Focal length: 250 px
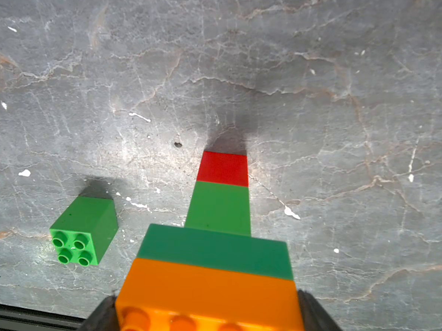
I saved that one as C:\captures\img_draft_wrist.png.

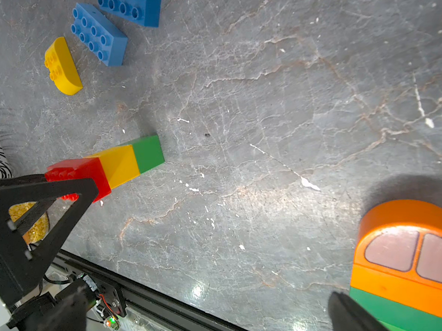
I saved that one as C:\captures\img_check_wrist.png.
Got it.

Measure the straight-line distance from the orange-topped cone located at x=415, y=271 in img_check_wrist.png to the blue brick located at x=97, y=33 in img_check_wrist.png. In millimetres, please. Estimated: 327 mm.
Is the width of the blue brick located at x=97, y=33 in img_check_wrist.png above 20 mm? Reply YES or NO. YES
